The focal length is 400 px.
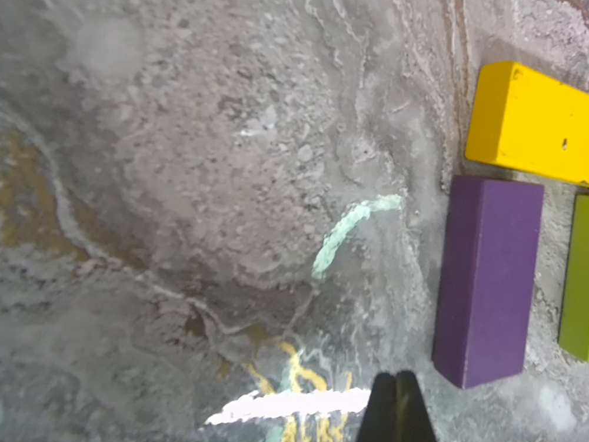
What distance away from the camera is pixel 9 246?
9.4 centimetres

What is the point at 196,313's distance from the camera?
0.107 m

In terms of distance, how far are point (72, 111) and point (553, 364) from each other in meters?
0.181

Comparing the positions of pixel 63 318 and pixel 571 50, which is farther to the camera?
pixel 571 50

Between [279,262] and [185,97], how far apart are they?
1.74 inches

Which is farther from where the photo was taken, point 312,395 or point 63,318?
point 312,395

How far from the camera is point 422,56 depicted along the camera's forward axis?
110 millimetres

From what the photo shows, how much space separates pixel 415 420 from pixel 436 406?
67mm

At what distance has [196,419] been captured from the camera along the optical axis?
0.112 m

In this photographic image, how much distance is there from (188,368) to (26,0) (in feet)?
0.262

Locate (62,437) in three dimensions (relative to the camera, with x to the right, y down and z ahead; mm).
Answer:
(-46, 41, 105)

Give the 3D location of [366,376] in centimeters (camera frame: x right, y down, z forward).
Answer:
(2.3, 4.4, 12.5)

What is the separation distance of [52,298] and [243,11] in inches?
2.75

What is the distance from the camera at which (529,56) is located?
121 millimetres

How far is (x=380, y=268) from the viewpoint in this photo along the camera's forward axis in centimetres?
12.0

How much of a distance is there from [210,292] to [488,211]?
78mm

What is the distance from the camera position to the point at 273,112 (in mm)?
102

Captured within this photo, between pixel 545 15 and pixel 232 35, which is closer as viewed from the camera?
pixel 232 35

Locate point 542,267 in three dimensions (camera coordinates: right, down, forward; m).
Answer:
(0.097, 0.018, 0.141)

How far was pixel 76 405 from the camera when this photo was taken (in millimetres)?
104

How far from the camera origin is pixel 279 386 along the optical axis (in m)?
0.117
